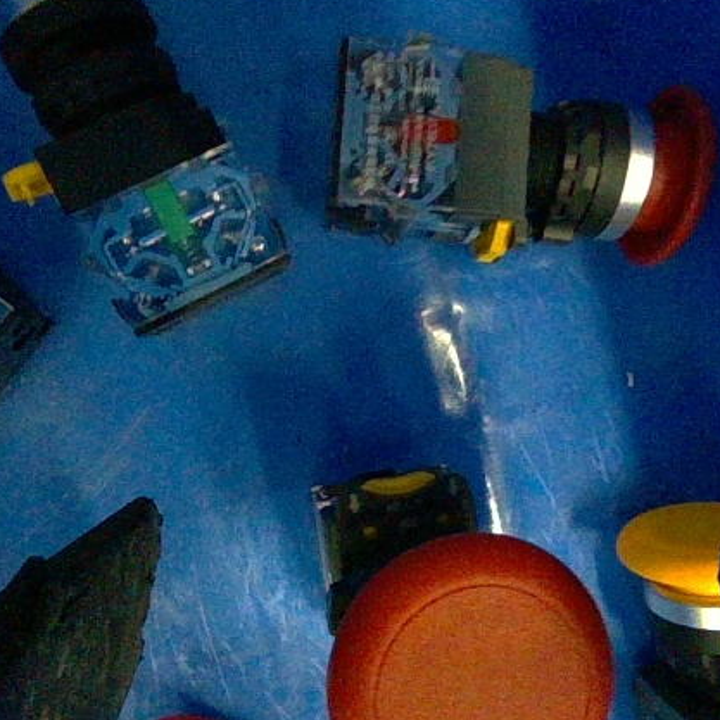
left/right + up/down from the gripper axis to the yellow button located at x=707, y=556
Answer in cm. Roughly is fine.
You'd move 6 cm right and 3 cm down.
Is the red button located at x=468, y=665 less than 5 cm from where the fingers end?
Yes
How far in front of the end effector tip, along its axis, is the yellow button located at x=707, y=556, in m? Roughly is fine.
0.03 m in the pointing direction.
